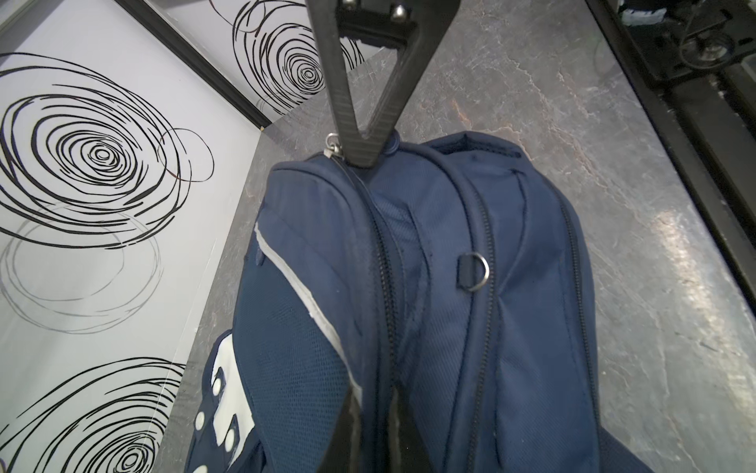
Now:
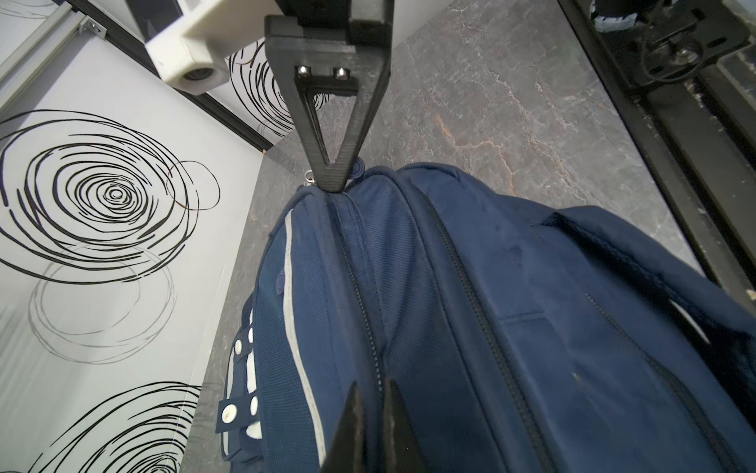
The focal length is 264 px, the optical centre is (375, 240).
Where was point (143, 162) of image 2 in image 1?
[134, 124]
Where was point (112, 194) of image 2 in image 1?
[98, 154]
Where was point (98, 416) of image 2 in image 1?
[71, 388]
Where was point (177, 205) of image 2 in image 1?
[168, 173]
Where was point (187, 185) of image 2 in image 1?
[179, 154]
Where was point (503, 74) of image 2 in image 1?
[524, 63]
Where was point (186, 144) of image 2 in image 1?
[181, 110]
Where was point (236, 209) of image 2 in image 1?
[230, 185]
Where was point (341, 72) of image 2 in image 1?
[400, 12]
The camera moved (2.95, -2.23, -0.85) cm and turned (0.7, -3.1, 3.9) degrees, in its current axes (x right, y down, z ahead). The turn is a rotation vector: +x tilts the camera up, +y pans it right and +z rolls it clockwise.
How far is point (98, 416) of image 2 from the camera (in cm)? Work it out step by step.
In image 1: (71, 388)
Lens distortion: small, but non-square pixels can throw off triangulation
Depth by eye ≈ 44.6 cm
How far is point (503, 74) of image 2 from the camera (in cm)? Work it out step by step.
In image 1: (524, 63)
Lens distortion: small, but non-square pixels can throw off triangulation
Depth by eye ≈ 33.9 cm
